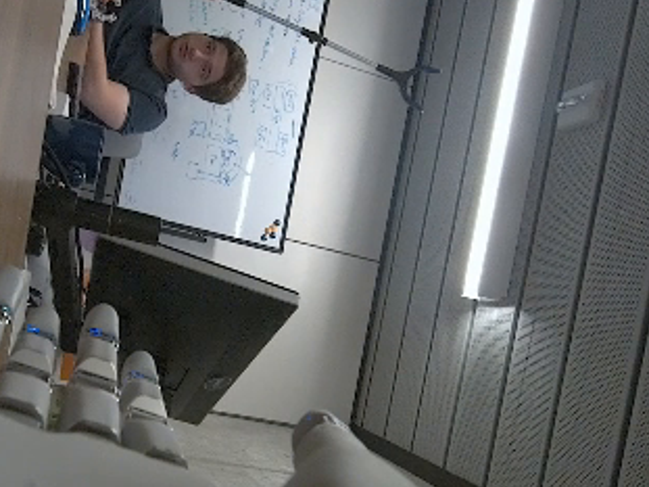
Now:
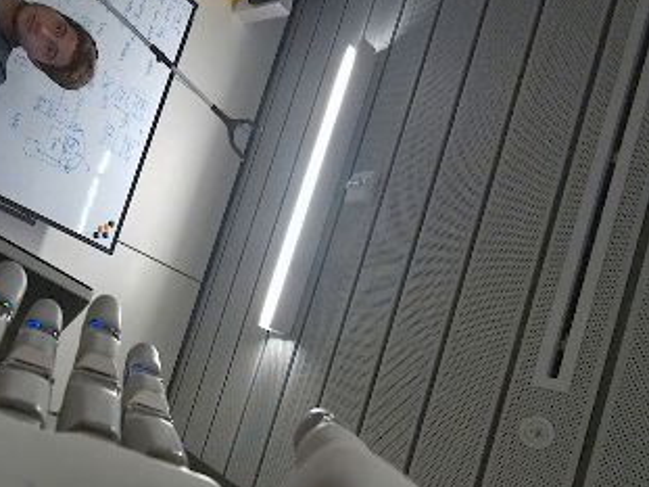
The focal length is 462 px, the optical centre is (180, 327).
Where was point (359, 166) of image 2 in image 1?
[572, 80]
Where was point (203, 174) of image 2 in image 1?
[364, 146]
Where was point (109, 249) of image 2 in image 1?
[278, 248]
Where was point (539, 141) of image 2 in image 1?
out of view
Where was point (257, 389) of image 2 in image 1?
[472, 368]
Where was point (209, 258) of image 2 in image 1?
[384, 233]
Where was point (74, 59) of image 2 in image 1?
[227, 70]
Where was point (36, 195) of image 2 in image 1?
[201, 213]
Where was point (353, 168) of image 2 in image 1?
[563, 85]
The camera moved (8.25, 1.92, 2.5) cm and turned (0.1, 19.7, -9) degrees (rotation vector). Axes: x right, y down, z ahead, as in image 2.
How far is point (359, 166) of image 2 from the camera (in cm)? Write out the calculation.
Match in image 1: (572, 80)
Lens distortion: small, but non-square pixels can throw off triangulation
Depth ≈ 192.6 cm
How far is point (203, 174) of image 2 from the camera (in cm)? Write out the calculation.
Match in image 1: (364, 146)
Lens distortion: small, but non-square pixels can throw off triangulation
Depth ≈ 258.1 cm
